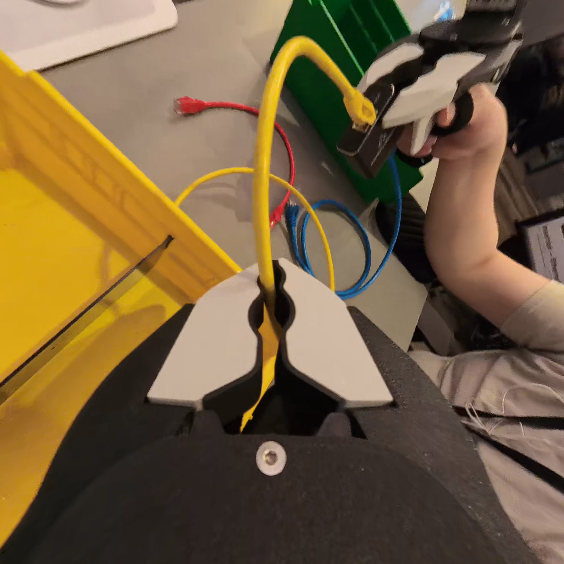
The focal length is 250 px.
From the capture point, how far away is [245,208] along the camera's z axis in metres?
0.310

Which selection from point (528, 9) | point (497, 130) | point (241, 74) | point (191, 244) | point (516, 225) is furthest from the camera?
point (516, 225)

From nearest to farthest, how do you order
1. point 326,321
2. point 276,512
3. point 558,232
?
point 276,512, point 326,321, point 558,232

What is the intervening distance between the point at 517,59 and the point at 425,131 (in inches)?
84.50

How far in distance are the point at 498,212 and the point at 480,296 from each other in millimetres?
3006

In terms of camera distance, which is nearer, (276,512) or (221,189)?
(276,512)

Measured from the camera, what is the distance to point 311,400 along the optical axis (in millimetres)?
69

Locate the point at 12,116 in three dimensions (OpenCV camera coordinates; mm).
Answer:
(-183, -112, 164)

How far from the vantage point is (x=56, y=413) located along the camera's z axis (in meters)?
0.185

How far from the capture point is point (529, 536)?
0.930 ft

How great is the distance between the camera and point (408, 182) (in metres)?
0.369

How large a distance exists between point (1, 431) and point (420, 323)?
72.7 centimetres

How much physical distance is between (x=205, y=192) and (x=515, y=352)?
535mm

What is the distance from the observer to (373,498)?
0.045 m

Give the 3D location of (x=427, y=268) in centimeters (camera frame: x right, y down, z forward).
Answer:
(26.5, -2.5, 47.5)

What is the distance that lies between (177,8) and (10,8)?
0.174 m

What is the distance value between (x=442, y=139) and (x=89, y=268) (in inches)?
14.42

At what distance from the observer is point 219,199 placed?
293mm

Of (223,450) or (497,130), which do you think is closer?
(223,450)

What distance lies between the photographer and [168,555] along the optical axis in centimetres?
3.8

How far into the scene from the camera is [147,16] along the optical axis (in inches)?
10.93

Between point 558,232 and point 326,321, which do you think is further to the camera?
point 558,232

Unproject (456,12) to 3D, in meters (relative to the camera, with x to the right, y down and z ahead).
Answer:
(0.660, -1.030, 0.981)
